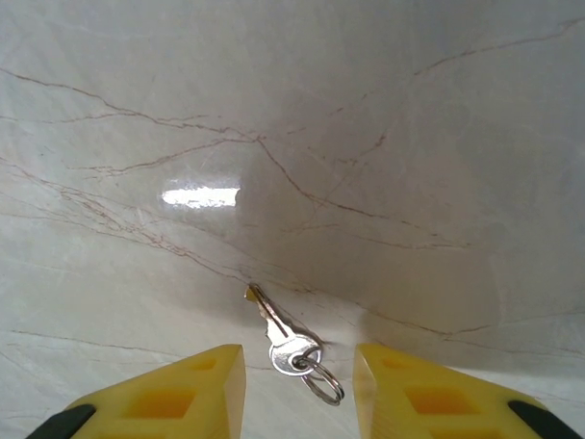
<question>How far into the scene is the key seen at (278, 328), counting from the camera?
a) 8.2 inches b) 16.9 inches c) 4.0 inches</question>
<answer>c) 4.0 inches</answer>
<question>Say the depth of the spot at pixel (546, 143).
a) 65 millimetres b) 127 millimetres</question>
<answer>a) 65 millimetres</answer>
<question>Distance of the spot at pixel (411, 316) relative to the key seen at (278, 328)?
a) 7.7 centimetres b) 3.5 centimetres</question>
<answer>b) 3.5 centimetres</answer>
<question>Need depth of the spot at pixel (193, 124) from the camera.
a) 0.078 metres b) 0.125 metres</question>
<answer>a) 0.078 metres</answer>
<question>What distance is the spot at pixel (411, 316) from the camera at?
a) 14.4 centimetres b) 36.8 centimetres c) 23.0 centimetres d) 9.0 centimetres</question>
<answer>d) 9.0 centimetres</answer>
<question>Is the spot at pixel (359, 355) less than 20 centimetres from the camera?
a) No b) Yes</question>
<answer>b) Yes</answer>
